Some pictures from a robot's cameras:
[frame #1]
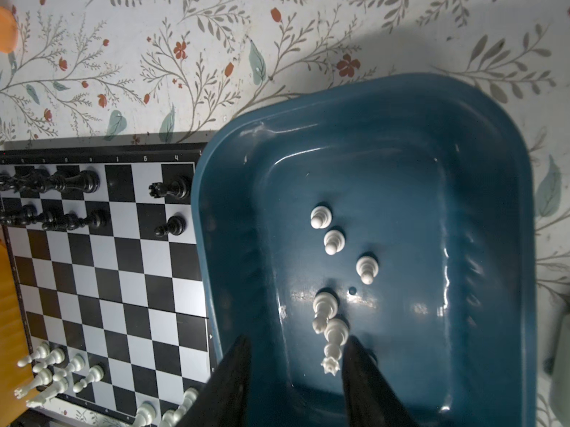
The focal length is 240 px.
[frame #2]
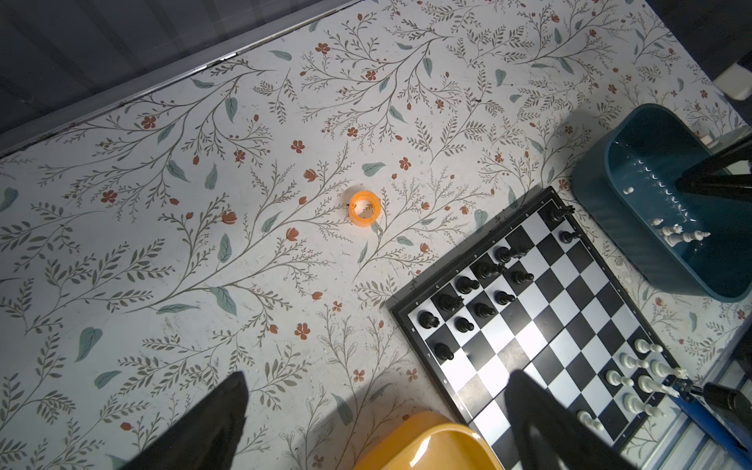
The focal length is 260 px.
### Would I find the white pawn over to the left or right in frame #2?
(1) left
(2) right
2

